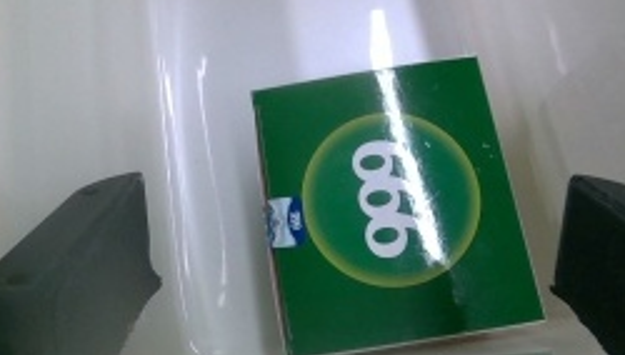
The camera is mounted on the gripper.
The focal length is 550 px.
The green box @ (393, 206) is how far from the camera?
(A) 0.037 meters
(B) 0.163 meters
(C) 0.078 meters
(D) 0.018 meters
B
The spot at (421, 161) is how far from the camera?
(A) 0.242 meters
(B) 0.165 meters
B
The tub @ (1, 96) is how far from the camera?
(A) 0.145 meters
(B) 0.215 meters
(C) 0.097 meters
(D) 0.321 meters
A
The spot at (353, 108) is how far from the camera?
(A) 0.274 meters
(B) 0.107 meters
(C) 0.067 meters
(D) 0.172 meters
D
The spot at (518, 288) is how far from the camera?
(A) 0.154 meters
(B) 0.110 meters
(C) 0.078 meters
A
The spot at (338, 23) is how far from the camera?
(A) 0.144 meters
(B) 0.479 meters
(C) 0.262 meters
C
